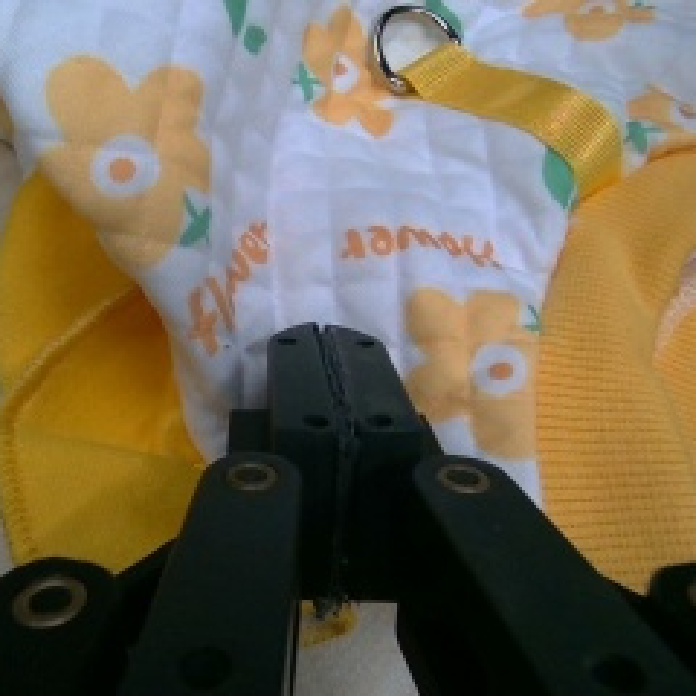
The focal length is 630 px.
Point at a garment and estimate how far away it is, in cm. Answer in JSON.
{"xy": [259, 195], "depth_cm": 10.3}
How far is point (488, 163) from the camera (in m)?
0.108
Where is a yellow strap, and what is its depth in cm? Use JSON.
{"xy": [517, 97], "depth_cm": 11.7}
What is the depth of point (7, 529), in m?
0.095
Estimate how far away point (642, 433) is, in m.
0.090
